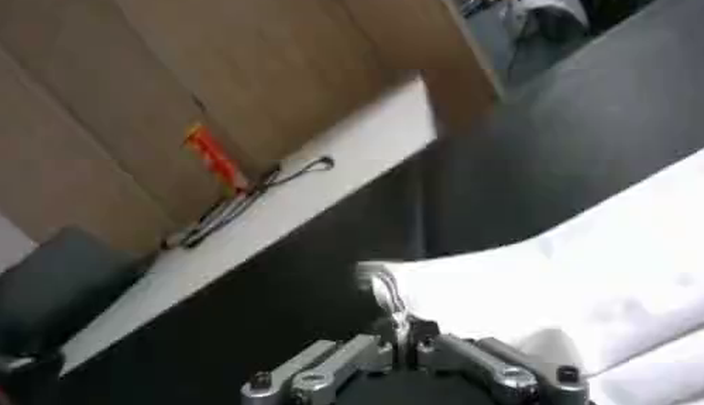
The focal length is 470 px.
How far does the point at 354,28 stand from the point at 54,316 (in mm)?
1089

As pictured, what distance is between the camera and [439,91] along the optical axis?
117.8 cm

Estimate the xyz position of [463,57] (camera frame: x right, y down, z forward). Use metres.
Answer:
(0.249, -0.322, 1.029)

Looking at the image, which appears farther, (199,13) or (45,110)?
(45,110)

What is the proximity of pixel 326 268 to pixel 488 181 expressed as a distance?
0.202 meters

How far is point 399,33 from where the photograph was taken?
3.861 ft

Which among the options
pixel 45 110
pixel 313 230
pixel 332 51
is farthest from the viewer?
pixel 45 110

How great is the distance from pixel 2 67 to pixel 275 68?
90.4 centimetres

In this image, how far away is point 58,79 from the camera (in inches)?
61.06

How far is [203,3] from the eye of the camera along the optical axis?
1307 mm

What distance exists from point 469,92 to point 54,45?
127.8cm

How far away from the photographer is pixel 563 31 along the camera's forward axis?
3.182 m

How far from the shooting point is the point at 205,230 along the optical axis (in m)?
1.186

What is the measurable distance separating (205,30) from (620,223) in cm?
130.6

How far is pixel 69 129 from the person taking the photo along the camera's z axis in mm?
1638

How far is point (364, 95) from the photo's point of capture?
1.415m

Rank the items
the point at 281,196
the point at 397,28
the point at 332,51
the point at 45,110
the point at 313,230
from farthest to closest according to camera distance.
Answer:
the point at 45,110 > the point at 332,51 > the point at 397,28 > the point at 281,196 > the point at 313,230

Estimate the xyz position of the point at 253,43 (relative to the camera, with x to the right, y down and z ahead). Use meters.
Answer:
(-0.278, -0.453, 1.353)

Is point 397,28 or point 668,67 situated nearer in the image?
point 668,67

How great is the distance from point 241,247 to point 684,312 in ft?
2.456

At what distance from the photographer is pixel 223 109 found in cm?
141.5

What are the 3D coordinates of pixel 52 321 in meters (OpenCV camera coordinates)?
(-0.734, 0.292, 1.174)

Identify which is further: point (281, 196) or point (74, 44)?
point (74, 44)
